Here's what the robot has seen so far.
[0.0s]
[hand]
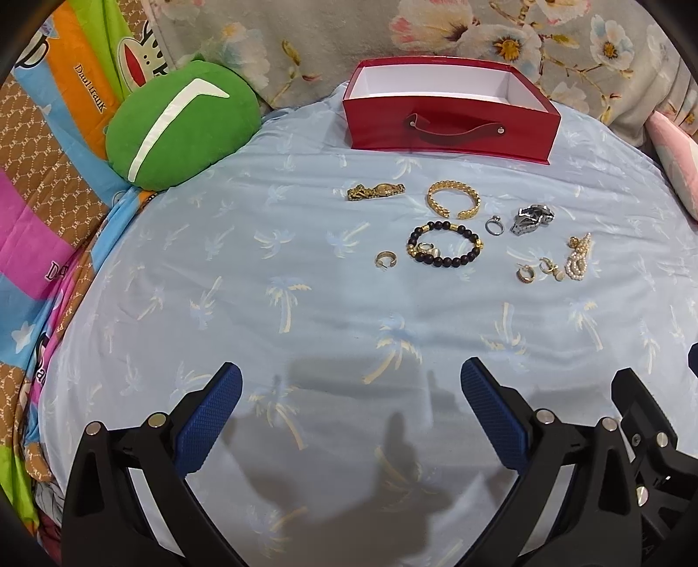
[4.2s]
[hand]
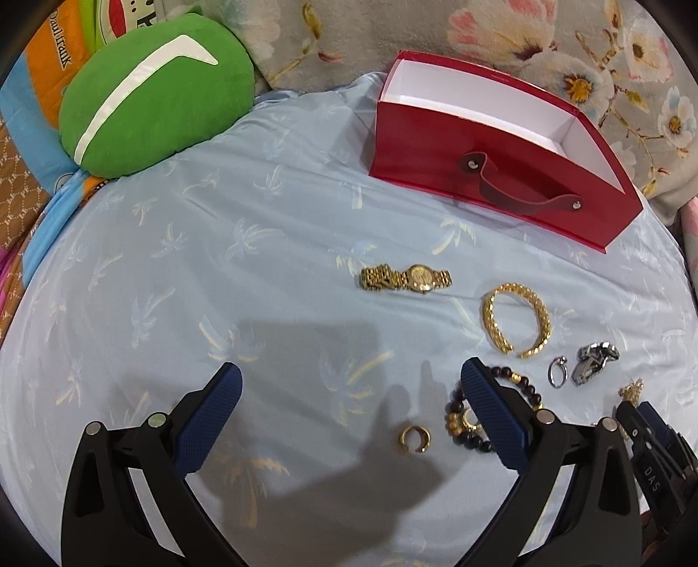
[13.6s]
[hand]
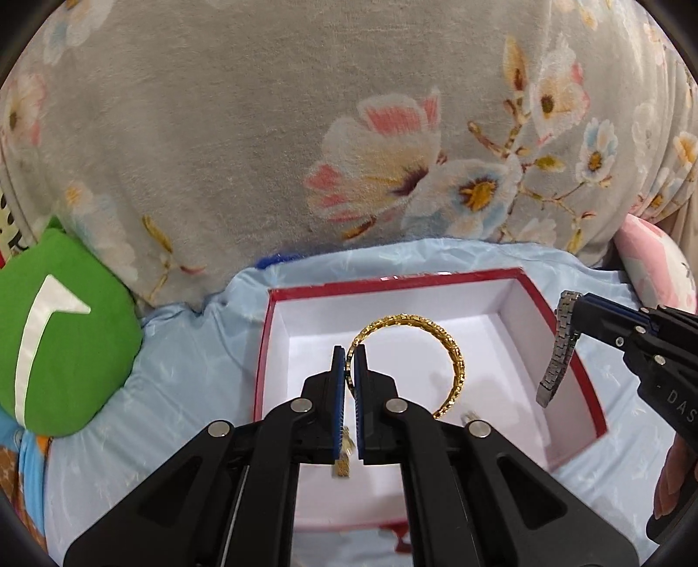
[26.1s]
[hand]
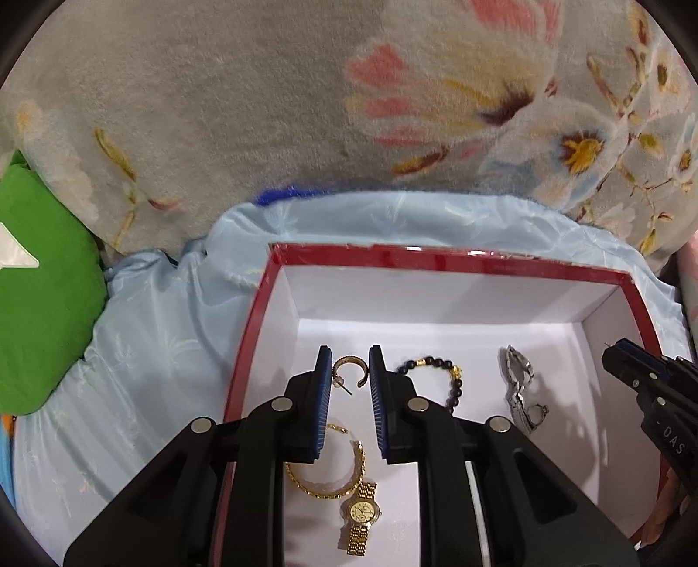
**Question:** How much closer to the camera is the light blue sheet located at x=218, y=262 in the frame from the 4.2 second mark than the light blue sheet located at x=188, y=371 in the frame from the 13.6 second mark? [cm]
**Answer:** 11 centimetres

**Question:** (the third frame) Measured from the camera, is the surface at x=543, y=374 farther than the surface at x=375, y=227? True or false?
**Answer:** false

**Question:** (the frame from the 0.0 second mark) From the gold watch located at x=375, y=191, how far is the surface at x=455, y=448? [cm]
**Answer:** 27 centimetres

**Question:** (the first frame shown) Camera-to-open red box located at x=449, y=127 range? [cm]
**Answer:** 31 centimetres

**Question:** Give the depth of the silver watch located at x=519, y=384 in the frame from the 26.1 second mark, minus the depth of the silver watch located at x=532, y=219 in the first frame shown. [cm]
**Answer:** -5 centimetres

